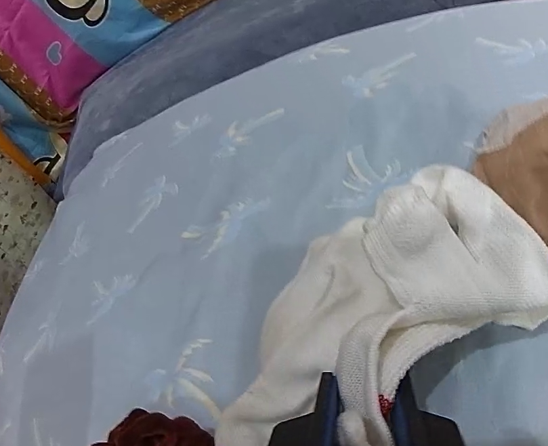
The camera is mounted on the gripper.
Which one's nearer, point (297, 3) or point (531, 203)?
point (531, 203)
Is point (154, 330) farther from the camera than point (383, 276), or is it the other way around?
point (154, 330)
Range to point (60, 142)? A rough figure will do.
83 centimetres
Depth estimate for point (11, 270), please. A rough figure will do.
68 centimetres
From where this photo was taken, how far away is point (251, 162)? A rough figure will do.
25 centimetres
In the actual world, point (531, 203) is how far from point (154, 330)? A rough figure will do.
17 centimetres
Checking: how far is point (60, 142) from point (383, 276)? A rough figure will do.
90 centimetres
